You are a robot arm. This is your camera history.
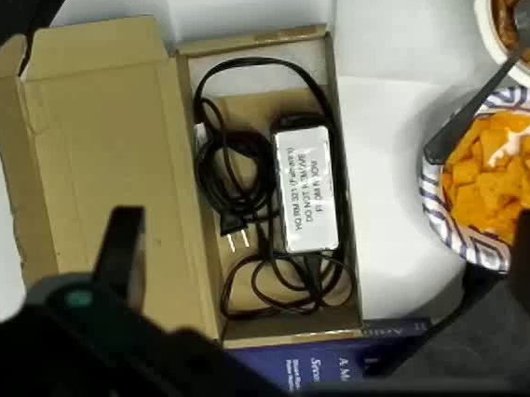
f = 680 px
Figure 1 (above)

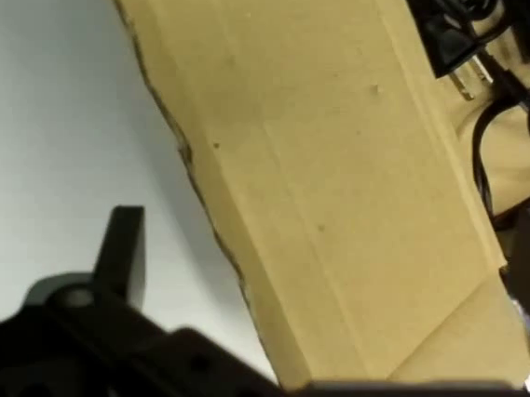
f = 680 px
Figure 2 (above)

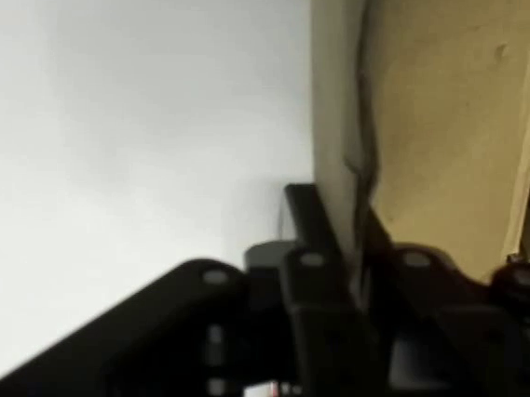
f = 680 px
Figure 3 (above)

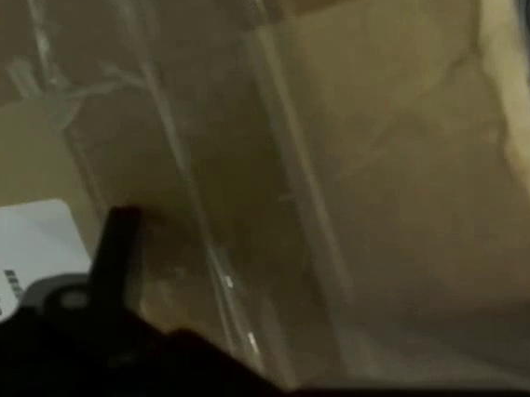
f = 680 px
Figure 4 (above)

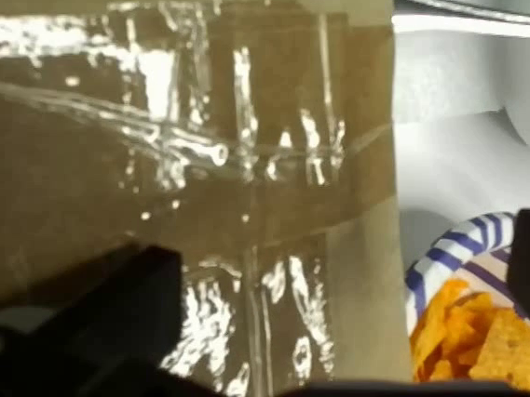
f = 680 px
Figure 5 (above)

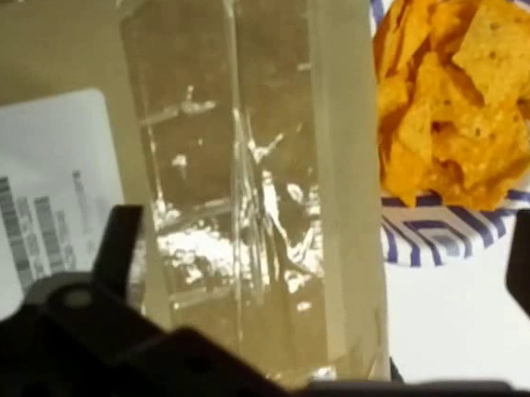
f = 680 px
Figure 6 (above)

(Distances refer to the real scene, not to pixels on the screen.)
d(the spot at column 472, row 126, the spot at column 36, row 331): 23 cm.
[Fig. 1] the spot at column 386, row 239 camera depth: 60 cm.
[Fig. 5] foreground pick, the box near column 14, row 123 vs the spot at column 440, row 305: The box near column 14, row 123.
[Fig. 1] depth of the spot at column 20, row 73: 48 cm.
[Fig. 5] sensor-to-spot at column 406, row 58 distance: 24 cm.
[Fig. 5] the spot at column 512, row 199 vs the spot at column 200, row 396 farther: The spot at column 512, row 199.
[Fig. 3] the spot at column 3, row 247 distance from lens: 40 cm.
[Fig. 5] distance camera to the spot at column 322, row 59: 15 cm.
